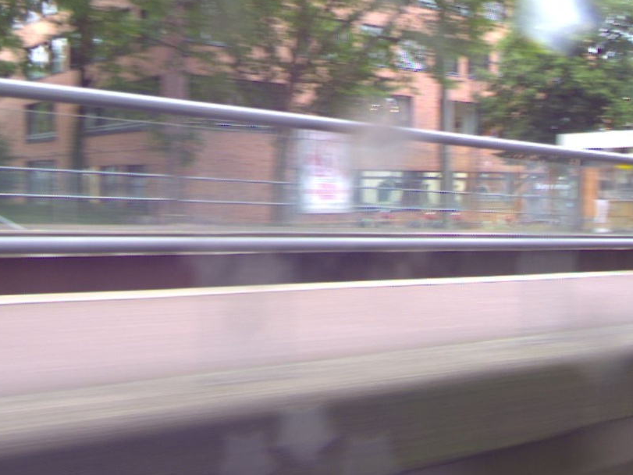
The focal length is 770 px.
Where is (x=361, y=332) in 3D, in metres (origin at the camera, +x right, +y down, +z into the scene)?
(0.23, 0.49, 4.16)

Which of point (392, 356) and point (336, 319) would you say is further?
point (336, 319)

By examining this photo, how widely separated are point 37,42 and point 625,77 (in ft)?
76.7

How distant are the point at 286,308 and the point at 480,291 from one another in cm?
195

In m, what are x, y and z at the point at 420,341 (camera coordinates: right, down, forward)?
(0.50, 0.49, 3.85)

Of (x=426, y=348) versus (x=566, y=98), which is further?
(x=566, y=98)

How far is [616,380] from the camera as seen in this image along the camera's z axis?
3.94m

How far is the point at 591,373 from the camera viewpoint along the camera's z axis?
372 centimetres

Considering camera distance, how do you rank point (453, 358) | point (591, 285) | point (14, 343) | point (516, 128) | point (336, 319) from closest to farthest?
1. point (14, 343)
2. point (453, 358)
3. point (336, 319)
4. point (591, 285)
5. point (516, 128)

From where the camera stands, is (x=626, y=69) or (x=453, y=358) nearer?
(x=453, y=358)

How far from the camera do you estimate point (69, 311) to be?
4282 mm

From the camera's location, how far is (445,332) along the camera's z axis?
4.22 metres

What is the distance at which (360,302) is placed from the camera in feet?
17.0

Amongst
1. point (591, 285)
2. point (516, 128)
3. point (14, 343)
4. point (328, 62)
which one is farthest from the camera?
point (516, 128)

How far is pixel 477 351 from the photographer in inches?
146

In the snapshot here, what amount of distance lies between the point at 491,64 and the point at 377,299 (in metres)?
33.4

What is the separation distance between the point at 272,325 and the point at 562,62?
30420 mm

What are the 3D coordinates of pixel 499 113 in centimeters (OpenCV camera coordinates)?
(843, -554, 3679)

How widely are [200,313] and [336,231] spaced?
33.2 feet

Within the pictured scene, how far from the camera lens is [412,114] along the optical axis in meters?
41.5

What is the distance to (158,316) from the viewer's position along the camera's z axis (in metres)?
4.13

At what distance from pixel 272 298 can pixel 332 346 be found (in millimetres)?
1364

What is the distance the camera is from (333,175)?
1696 cm
